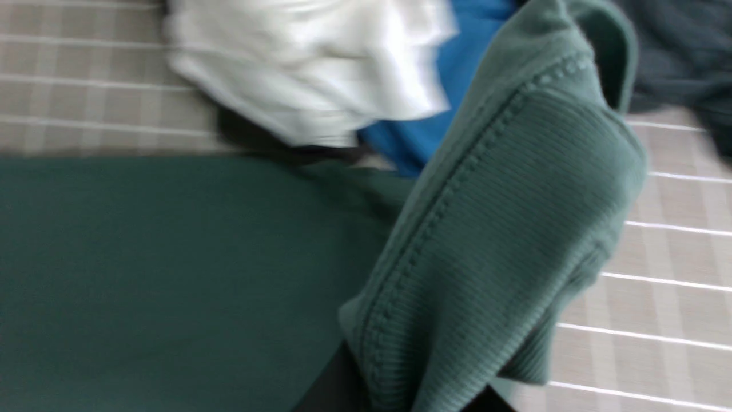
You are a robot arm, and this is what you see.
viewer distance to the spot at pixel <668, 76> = 366 millimeters
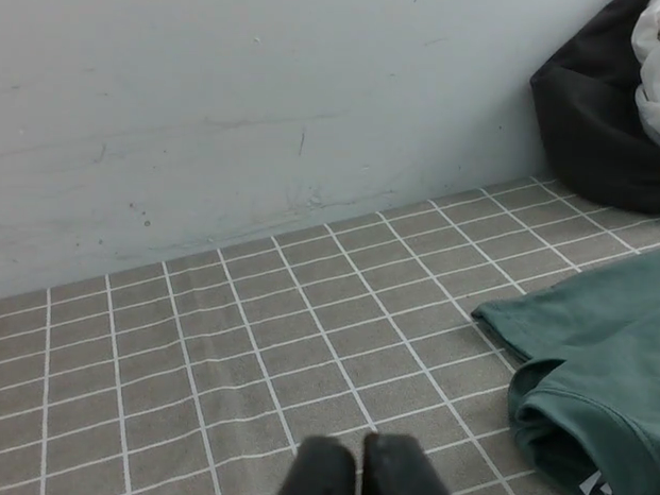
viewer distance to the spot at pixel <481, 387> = 556 millimeters
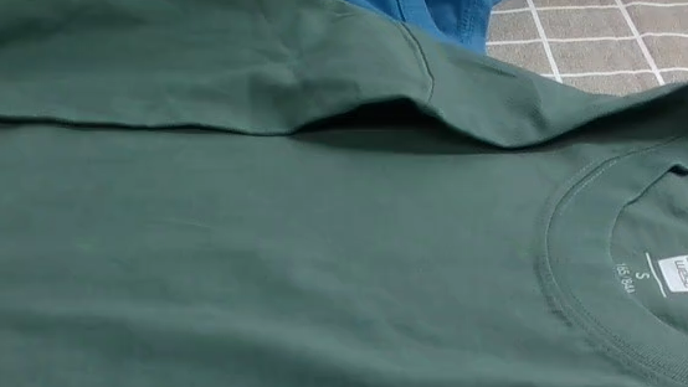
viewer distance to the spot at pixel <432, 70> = 509 millimeters
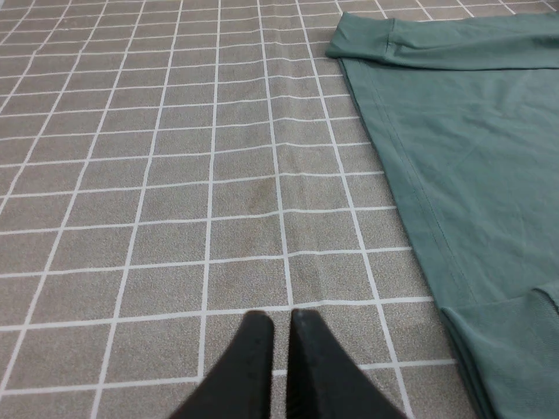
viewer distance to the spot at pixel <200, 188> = 366 millimeters
